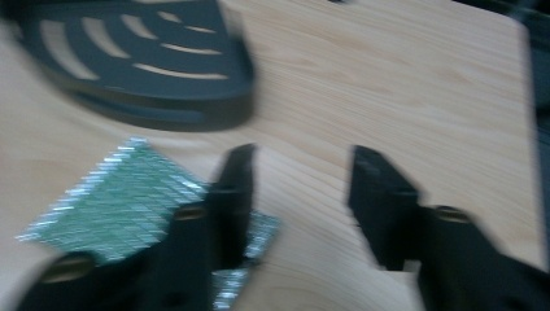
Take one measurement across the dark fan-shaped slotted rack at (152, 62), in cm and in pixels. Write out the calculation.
True span ≈ 18.8 cm
Opposite edges: (42, 65), (252, 65)
Apparent span = 252 - 42 = 210 px
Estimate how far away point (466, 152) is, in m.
0.25
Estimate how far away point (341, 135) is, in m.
0.26
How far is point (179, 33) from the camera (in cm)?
32.0
